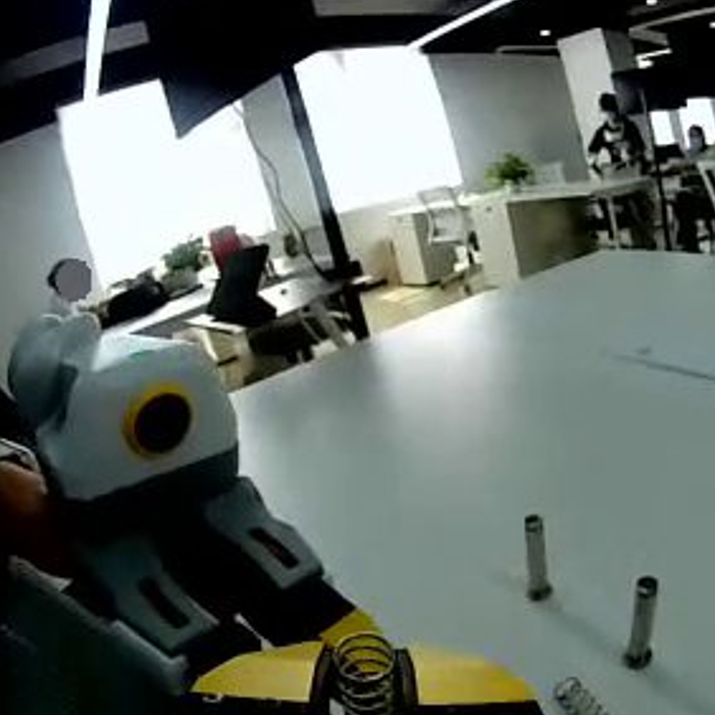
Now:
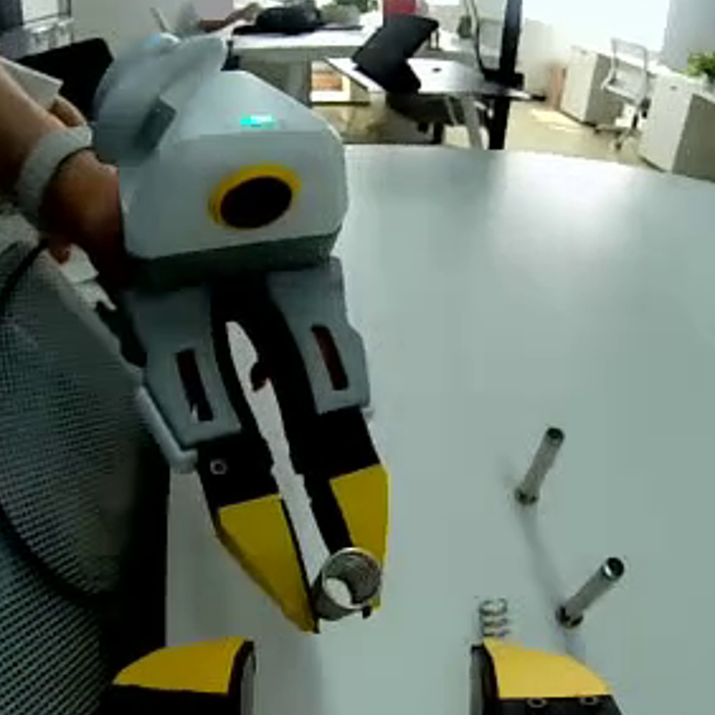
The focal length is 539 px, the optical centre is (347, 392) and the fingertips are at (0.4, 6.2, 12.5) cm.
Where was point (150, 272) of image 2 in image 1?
[93, 523]
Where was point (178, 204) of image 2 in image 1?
[99, 441]
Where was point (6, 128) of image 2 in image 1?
out of view
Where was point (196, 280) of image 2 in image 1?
[136, 526]
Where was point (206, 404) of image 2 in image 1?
[179, 614]
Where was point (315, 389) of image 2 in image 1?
[272, 573]
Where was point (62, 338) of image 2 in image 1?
[44, 627]
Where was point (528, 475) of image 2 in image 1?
[531, 573]
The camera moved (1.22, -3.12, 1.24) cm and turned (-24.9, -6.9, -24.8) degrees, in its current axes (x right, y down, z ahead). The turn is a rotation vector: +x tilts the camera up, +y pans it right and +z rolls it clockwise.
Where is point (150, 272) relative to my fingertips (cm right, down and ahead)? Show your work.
Same point in image 1: (93, 523)
Lens distortion: too large to triangulate
Estimated depth: about 16.6 cm
Right of the camera: about -6.5 cm
Down from the camera: about -4.0 cm
Offset = (right, down, depth) - fingertips = (-6.5, -4.0, 16.6) - (0.4, 6.2, 12.5) = (-6.9, -10.2, 4.1) cm
If I closed now, would that point be between the fingertips? no
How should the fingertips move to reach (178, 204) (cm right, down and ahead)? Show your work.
Same point in image 1: (99, 441)
Lens distortion: too large to triangulate
Estimated depth: about 14.4 cm
Right of the camera: about -4.9 cm
Down from the camera: about -5.5 cm
Offset = (right, down, depth) - fingertips = (-4.9, -5.5, 14.4) - (0.4, 6.2, 12.5) = (-5.3, -11.7, 1.9) cm
If I closed now, would that point be between the fingertips? no
